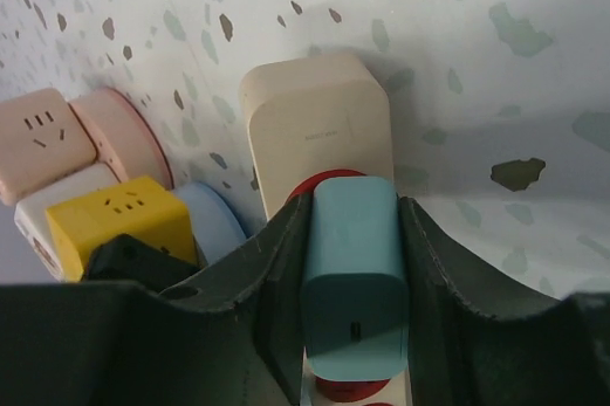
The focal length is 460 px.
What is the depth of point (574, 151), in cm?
13.3
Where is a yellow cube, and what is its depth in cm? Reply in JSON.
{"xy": [136, 208], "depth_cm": 25.6}
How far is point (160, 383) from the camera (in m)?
0.047
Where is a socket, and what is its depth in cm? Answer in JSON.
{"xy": [32, 142], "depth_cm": 29.2}
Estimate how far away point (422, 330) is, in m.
0.101
